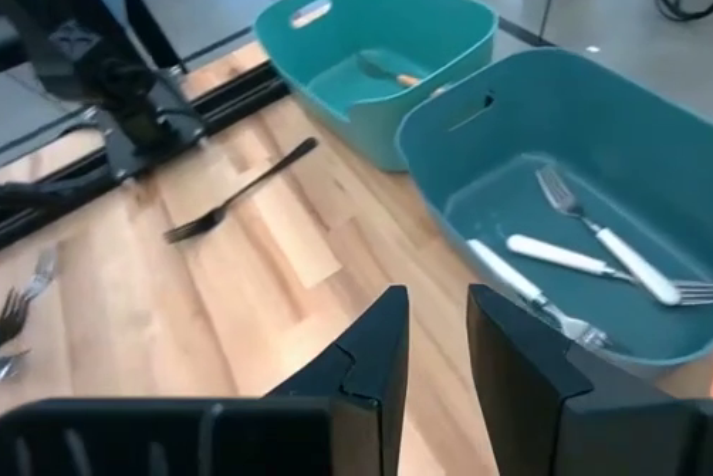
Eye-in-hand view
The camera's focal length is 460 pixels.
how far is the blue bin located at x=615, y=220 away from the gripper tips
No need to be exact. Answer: 37 centimeters
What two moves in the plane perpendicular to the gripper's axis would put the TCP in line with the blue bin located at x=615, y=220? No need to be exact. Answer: 19 centimeters to the right and 9 centimeters down
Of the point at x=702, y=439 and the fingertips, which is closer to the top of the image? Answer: the fingertips
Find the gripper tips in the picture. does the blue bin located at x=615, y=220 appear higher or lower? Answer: higher
